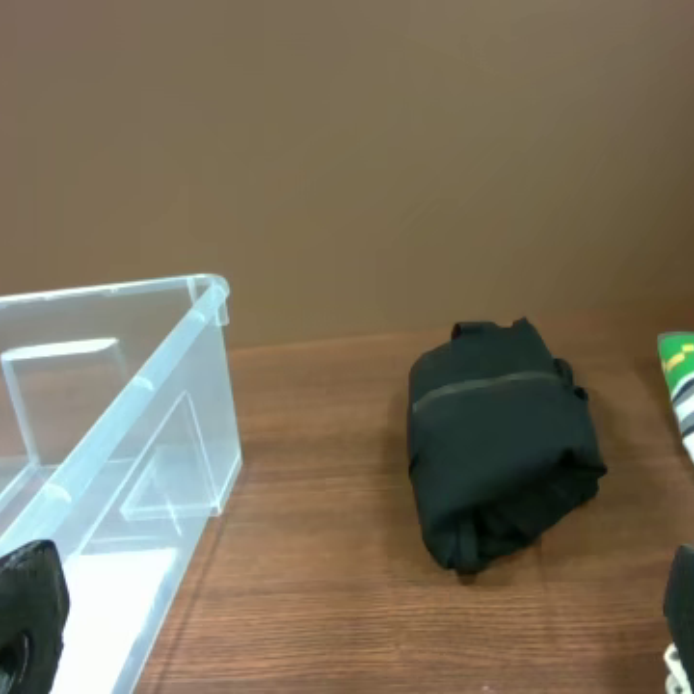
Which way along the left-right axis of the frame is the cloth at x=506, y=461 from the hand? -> right
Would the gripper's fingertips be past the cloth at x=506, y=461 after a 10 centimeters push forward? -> no
